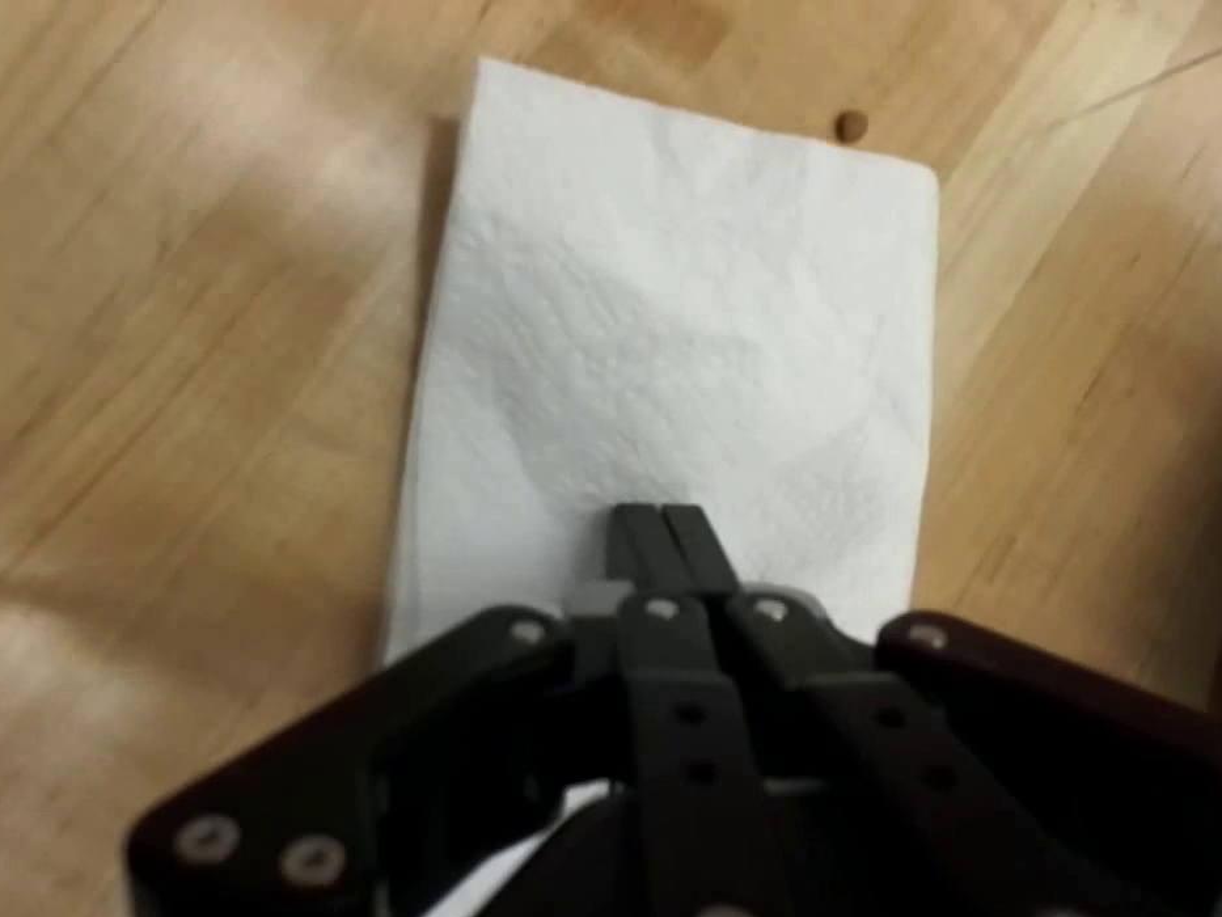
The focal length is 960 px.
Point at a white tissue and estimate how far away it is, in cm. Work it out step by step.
Pixel: (680, 322)
Endpoints: (423, 357), (928, 425)
Size in pixels = √((928 − 423)² + (425 − 357)²) = 510 px
Real size ≈ 9.5 cm
Depth = focal length × real size / size in pixels = 960 × 9.5 / 510 = 17.9 cm
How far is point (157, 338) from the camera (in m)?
0.152
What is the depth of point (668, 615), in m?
0.125
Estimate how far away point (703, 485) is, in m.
0.168
